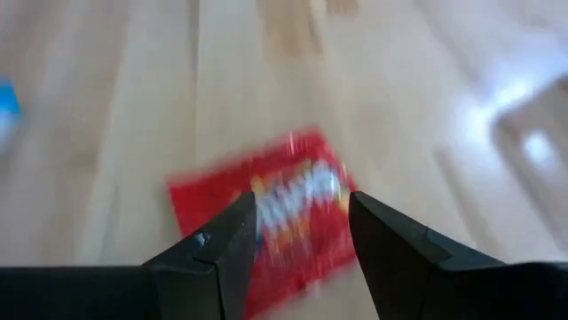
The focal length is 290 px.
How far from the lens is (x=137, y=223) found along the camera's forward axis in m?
0.125

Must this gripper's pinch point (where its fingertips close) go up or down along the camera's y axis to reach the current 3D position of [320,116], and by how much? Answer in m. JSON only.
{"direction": "up", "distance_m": 0.043}

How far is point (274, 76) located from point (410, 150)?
9.2 cm

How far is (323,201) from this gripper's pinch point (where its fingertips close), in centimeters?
3.2

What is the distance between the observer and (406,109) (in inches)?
7.07

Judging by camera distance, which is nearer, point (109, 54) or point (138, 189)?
point (138, 189)

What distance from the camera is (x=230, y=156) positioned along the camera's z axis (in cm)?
14.8

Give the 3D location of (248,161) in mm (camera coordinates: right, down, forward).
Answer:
(-17, 1, 148)

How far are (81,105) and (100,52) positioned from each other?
45mm

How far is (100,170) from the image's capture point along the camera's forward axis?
0.449 feet

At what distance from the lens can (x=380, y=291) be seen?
0.083 m

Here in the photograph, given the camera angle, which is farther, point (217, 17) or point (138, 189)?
point (217, 17)

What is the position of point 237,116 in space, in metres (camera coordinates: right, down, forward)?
(-0.026, -0.024, 0.163)

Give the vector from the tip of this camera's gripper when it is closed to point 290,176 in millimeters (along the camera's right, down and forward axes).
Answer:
(-7, -10, 36)

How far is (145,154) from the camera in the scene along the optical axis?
14.4cm

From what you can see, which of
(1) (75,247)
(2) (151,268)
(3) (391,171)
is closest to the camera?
(2) (151,268)

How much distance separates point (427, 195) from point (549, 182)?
0.251 ft

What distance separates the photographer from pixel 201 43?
194mm

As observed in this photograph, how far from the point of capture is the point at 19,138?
5.55 inches

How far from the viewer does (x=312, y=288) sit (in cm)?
11.9

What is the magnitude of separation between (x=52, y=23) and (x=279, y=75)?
0.503 feet

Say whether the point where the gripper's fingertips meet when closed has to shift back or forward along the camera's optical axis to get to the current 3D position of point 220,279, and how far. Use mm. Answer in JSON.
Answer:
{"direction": "back", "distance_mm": 48}

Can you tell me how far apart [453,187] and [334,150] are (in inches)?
2.59

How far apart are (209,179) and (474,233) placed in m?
0.131

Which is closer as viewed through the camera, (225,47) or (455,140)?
(455,140)

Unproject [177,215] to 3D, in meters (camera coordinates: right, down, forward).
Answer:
(-0.047, 0.025, 0.128)

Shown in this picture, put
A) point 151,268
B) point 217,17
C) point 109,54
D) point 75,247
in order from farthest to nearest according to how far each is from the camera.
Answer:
point 217,17 > point 109,54 > point 75,247 > point 151,268
